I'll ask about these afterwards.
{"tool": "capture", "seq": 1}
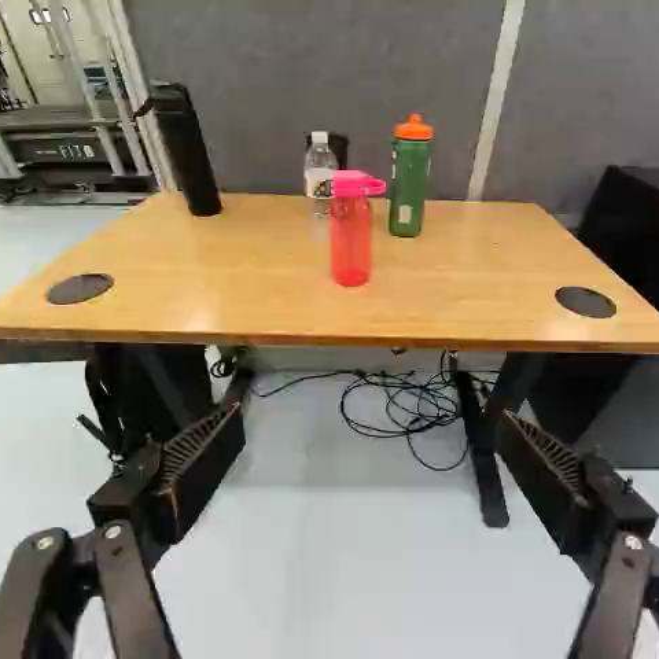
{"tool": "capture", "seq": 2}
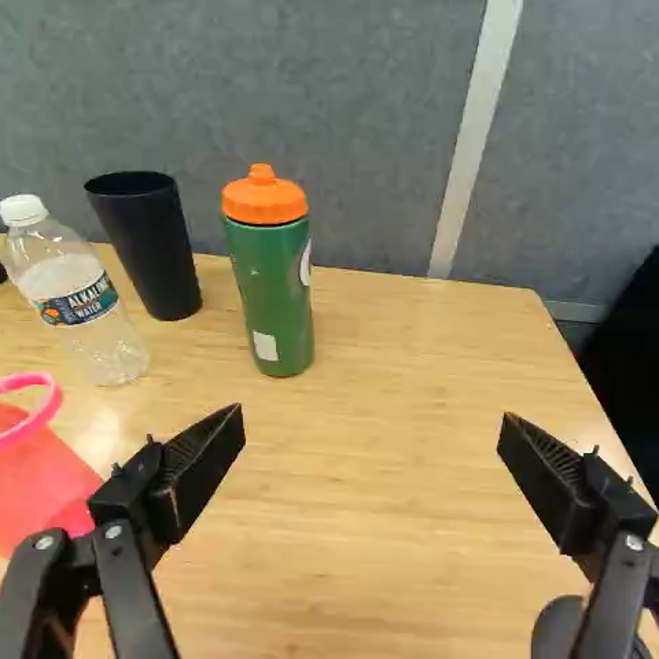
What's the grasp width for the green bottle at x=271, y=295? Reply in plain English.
Around 6.9 centimetres, I'd say.

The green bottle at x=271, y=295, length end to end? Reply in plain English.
around 21.5 centimetres

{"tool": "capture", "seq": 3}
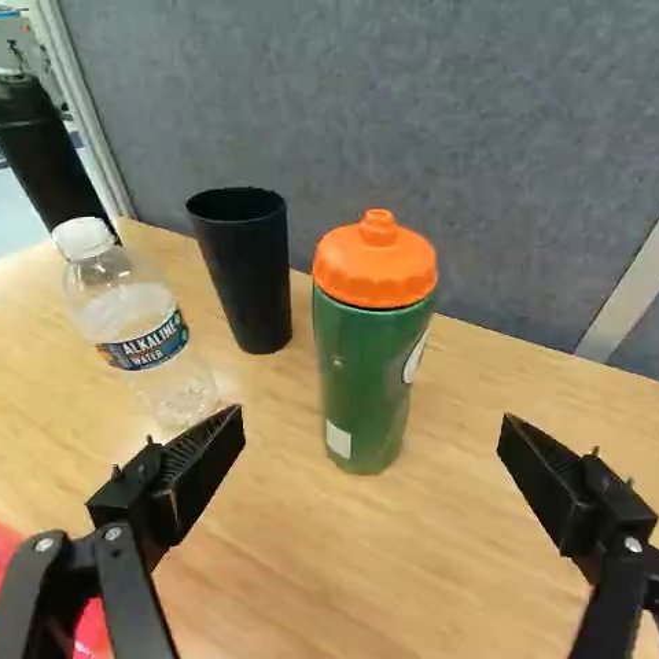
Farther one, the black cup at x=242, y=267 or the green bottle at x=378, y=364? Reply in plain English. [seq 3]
I'd go with the black cup.

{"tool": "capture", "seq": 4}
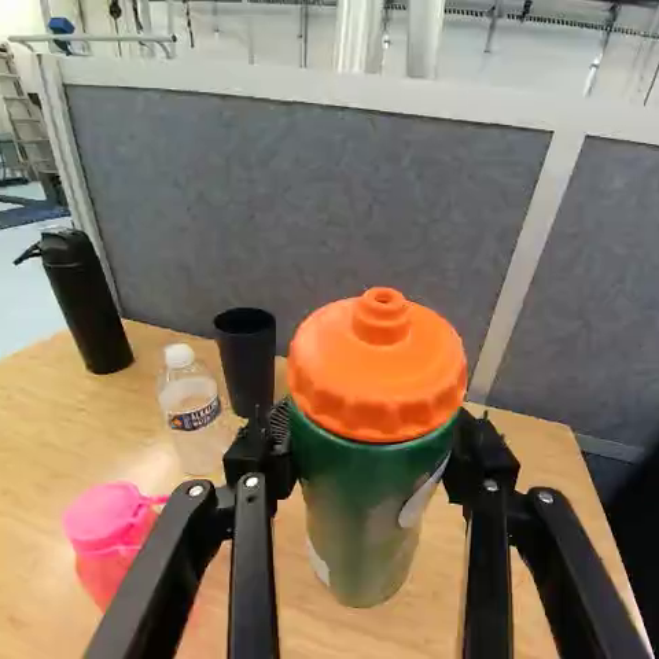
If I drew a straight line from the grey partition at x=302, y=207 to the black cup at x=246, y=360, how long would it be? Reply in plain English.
approx 28.3 centimetres

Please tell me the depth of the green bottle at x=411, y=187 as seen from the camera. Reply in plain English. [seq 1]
The depth is 64.7 centimetres.

